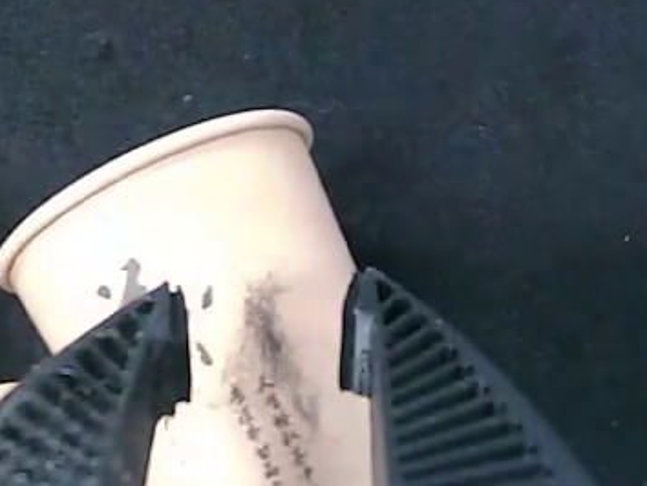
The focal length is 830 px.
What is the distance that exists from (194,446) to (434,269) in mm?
89

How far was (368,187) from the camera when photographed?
0.216 metres

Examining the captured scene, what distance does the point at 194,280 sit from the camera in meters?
0.143

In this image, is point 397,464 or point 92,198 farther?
point 92,198

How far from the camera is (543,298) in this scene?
0.208m

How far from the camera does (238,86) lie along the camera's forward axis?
22.4cm

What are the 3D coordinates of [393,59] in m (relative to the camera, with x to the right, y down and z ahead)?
(0.019, -0.050, 0.226)

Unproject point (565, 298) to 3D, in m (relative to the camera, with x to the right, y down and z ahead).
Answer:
(0.058, 0.013, 0.208)

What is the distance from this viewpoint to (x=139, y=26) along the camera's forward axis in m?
0.229

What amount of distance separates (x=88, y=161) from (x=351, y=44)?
7.9 cm

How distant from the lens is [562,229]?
0.213m

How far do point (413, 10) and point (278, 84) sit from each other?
0.142ft

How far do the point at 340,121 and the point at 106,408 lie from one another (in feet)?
0.442

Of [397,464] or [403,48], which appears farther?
[403,48]

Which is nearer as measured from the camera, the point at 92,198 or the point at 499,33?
the point at 92,198

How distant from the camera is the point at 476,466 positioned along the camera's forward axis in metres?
0.096

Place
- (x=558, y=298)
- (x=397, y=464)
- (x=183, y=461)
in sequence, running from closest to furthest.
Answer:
(x=397, y=464) < (x=183, y=461) < (x=558, y=298)

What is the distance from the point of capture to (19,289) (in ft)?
0.519

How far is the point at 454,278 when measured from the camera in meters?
0.210

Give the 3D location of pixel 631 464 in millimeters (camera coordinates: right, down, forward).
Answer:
(69, 50, 198)

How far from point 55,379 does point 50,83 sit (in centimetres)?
14.2

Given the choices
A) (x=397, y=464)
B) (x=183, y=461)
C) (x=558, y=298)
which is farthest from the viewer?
(x=558, y=298)

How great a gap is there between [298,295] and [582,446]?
88 mm
